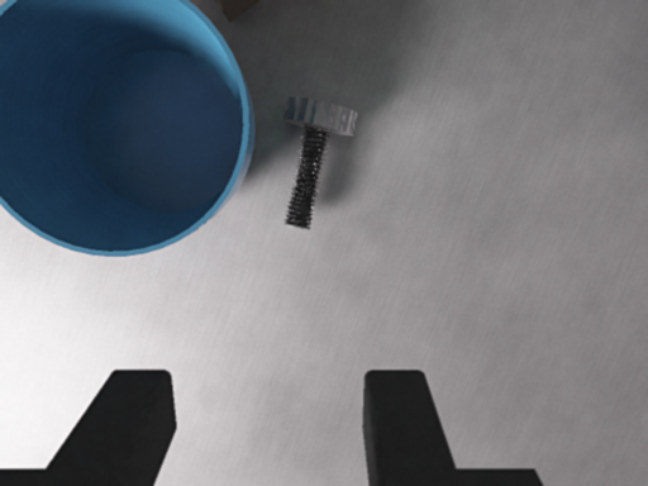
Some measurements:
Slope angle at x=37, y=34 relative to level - 88 degrees
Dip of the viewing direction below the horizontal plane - 81 degrees
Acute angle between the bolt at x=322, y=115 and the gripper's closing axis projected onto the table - 78 degrees
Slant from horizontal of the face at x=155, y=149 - 0 degrees
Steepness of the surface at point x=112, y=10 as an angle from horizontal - 86 degrees
